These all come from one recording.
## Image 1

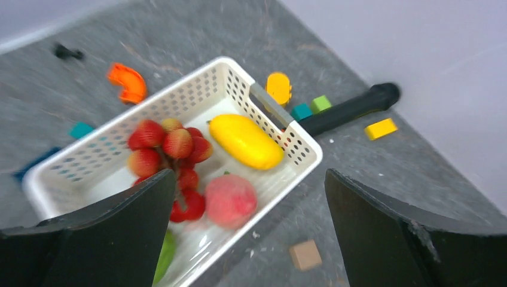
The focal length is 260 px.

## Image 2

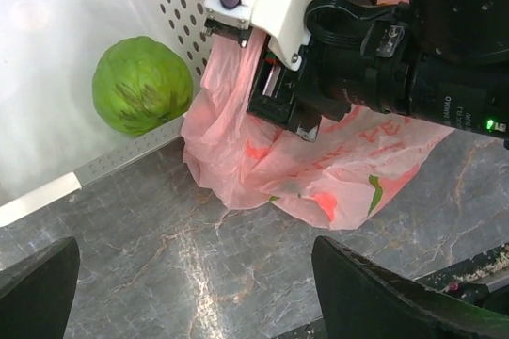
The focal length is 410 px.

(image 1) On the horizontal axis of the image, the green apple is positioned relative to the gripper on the left.
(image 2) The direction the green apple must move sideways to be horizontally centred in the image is right.
